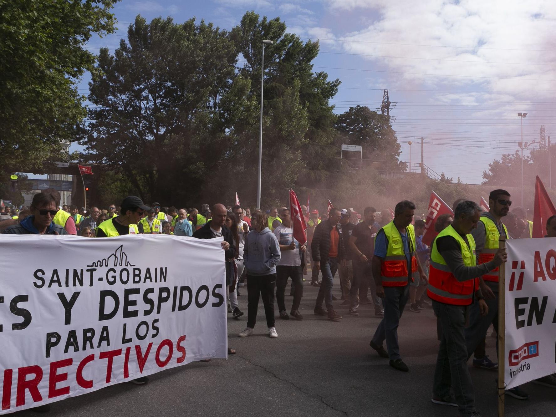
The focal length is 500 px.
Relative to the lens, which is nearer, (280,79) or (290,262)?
(290,262)

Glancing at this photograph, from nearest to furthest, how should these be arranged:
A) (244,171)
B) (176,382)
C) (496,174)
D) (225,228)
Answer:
(176,382)
(225,228)
(244,171)
(496,174)

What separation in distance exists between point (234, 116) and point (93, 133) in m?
9.93

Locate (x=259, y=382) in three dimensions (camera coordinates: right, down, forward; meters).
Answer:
(-0.18, 1.71, 4.91)

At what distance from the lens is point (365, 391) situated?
4.72 meters

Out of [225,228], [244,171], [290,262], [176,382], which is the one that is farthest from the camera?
[244,171]

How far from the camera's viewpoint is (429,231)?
8844 mm

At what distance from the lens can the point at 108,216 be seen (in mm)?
14110

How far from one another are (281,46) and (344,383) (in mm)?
33970

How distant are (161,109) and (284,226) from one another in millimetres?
26102

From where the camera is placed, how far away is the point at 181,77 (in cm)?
3210

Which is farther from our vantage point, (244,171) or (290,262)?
(244,171)

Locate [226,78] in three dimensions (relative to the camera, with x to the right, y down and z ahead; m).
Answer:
(-3.39, -8.59, 33.06)

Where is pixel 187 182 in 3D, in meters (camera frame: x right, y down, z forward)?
(-5.89, -1.69, 32.33)

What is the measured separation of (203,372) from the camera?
5.18 meters

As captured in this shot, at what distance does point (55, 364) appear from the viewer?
382 centimetres

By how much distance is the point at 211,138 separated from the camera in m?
30.7

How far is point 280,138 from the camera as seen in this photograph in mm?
32729

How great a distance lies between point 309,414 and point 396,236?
231 cm

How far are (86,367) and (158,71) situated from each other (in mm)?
30302

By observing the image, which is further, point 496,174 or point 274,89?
point 496,174

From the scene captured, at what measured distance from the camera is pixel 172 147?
30721mm

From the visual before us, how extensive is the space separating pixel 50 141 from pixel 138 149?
351 inches
